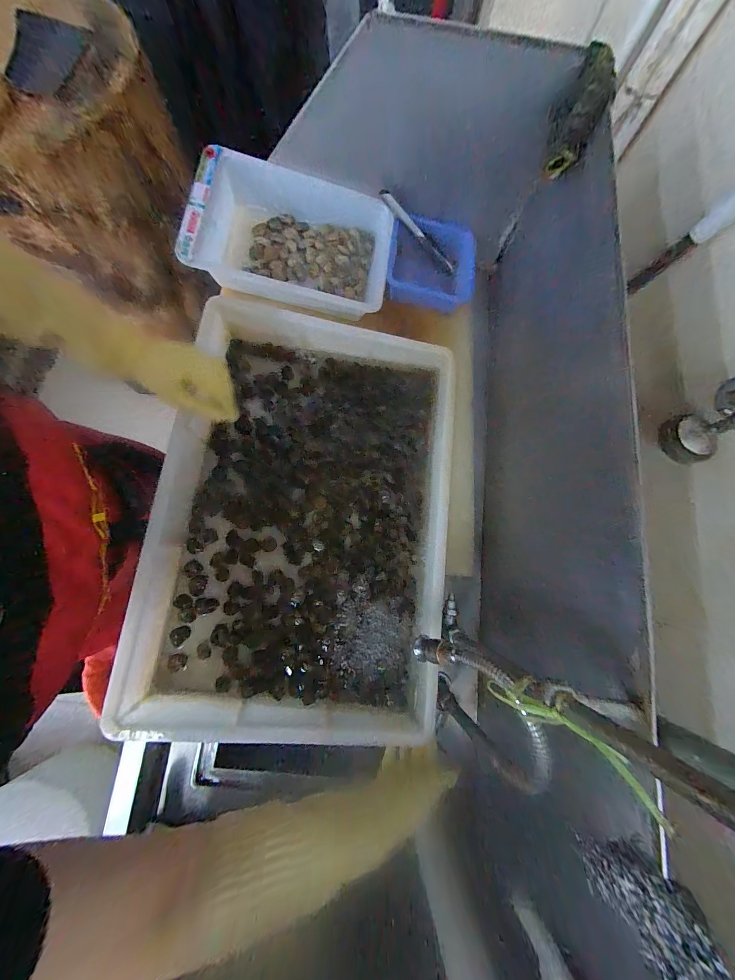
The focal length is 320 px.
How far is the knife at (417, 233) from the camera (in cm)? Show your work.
Opposite edges: (381, 190), (454, 273)
Physical size across the line of sight ≈ 22.7 cm
Size in the image = √((454 − 381)² + (273 − 190)²) = 111 px
Depth = focal length × physical size / size in the image = 320 × 22.7 / 111 = 65.4 cm
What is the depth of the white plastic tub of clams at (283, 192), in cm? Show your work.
Opposite edges: (185, 207), (387, 267)
Physical size across the line of sight ≈ 39.4 cm
Size in the image = √((387 − 185)² + (267 − 207)²) = 211 px
Depth = focal length × physical size / size in the image = 320 × 39.4 / 211 = 59.8 cm
